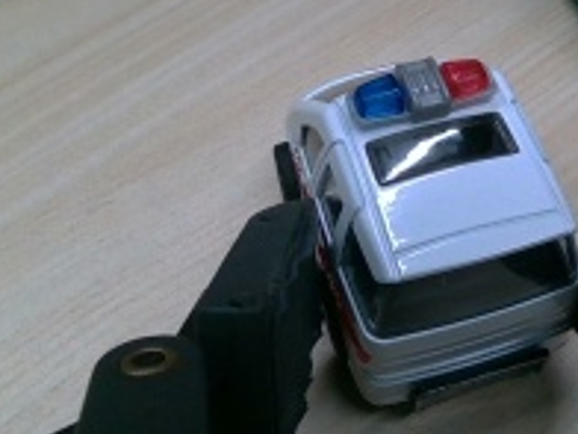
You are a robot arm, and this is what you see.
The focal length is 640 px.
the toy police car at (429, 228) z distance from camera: 0.082 m
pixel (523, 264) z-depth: 0.086 m
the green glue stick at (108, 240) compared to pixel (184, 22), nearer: can't see any green glue stick
